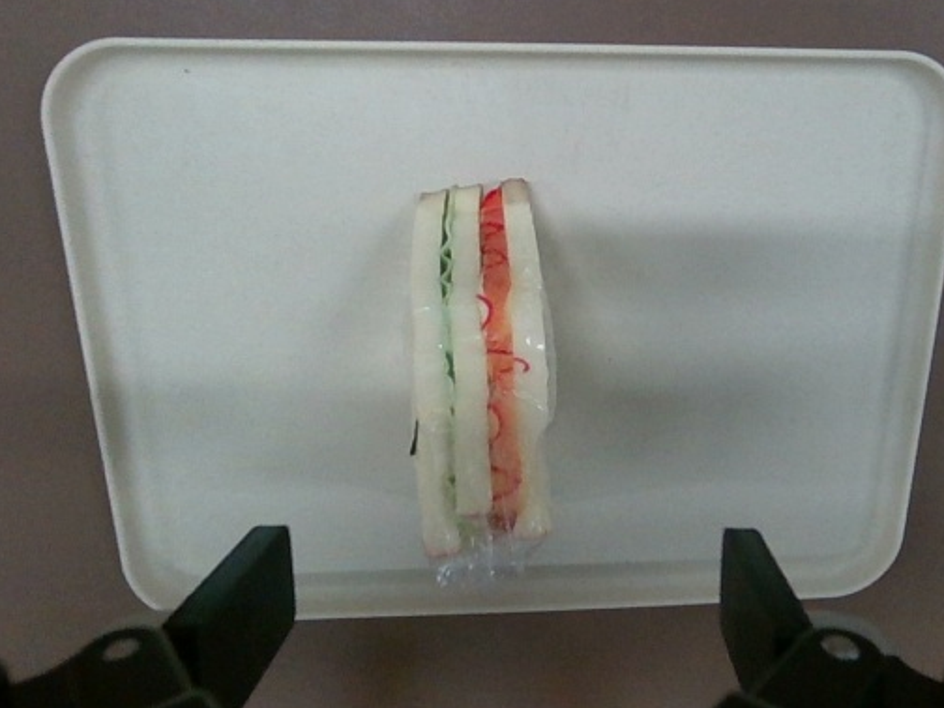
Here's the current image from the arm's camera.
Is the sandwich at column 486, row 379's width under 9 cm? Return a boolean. true
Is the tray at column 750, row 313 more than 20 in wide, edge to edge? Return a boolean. false
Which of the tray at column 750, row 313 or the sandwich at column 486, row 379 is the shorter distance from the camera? the sandwich
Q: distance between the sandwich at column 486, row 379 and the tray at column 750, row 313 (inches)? ~5.4 in
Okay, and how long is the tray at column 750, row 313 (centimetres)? ~38.4 cm
